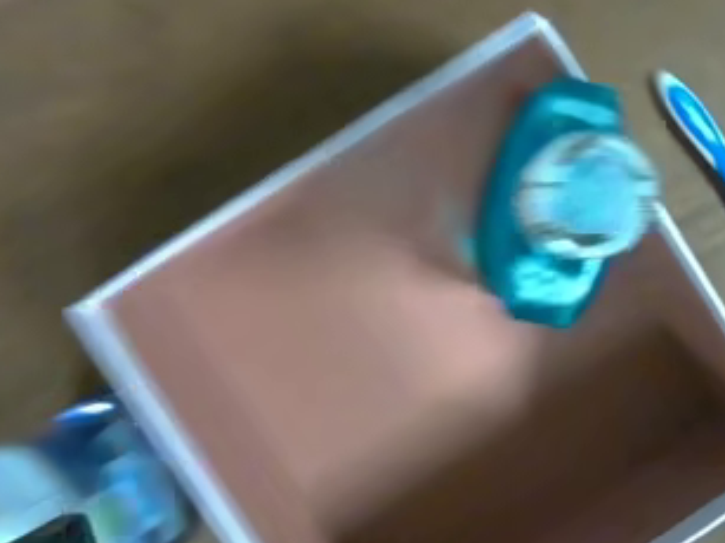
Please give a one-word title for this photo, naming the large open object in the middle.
Box

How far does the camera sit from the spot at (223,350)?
14.6 in

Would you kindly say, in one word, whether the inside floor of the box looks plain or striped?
Plain

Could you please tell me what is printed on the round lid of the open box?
The open box has no lid in view.

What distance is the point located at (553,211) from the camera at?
7.3 in

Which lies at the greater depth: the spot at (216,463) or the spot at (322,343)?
the spot at (322,343)

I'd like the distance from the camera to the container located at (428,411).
14.3 in

